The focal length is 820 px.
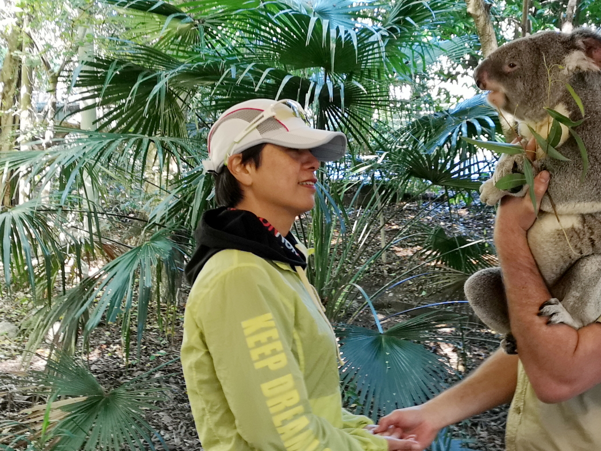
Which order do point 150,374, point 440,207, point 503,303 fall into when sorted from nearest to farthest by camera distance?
point 503,303 → point 150,374 → point 440,207

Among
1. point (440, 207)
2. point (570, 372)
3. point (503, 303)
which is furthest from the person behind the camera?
point (440, 207)

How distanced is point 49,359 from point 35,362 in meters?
1.75

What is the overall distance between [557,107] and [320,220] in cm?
208

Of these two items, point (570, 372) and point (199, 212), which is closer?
point (570, 372)

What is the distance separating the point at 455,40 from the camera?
3920 millimetres

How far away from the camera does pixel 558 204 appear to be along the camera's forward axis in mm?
1422

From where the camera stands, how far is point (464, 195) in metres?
3.74

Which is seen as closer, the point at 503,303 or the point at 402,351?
the point at 503,303

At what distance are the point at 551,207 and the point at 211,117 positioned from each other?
224 centimetres

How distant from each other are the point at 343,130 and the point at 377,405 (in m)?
1.30

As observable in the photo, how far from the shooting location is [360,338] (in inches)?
122

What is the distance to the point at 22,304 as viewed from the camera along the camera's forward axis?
5.33 meters

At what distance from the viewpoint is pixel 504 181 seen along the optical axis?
4.63 ft

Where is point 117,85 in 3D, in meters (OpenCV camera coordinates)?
(-0.78, -0.60, 3.51)

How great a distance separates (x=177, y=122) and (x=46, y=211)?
700mm

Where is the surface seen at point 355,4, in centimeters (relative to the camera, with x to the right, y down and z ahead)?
(24, -95, 358)

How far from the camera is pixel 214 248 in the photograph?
1.50 meters

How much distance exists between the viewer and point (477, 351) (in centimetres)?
420

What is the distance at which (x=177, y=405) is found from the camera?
4.63 meters

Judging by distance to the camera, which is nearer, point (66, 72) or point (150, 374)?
point (150, 374)

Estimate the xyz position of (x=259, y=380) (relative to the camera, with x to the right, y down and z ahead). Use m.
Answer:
(-0.07, 0.26, 1.38)

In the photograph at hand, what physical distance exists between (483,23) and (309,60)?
0.82 metres
